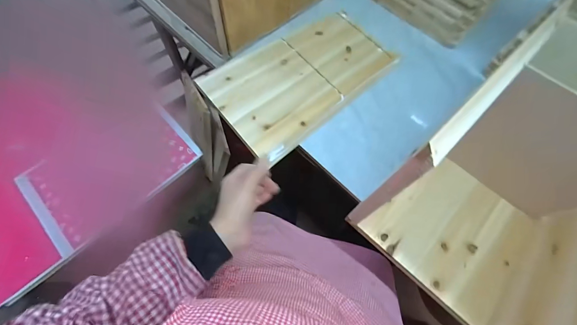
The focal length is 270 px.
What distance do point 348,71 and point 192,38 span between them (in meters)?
0.347

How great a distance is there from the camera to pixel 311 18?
0.609 m

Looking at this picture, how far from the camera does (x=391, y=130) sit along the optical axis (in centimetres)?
48.9

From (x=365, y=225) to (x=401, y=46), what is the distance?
1.378ft

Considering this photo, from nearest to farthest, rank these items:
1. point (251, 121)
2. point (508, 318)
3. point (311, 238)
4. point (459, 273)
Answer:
point (508, 318) → point (459, 273) → point (251, 121) → point (311, 238)

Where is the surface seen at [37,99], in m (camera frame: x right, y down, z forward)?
(-0.784, -0.195, 0.834)

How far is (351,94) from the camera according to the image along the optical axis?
52.1 centimetres

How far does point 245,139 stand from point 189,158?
35.7 cm

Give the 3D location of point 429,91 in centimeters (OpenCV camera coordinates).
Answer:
(27.7, -13.9, 53.5)

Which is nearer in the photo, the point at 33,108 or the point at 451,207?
the point at 451,207

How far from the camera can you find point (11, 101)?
807mm

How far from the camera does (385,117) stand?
50.9 cm

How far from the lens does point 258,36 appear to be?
1.869ft

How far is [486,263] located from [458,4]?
0.474 m

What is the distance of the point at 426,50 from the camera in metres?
0.590

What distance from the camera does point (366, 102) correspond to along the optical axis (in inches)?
20.82

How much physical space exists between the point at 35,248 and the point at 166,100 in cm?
69.0

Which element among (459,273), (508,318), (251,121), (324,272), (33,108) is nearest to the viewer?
(508,318)

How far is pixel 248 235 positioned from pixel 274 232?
0.751ft

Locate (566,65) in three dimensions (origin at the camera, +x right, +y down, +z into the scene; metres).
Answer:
(0.413, -0.143, 0.408)

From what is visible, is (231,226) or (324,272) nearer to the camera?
(231,226)

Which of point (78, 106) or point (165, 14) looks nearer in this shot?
point (165, 14)

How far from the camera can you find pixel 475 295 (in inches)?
15.62
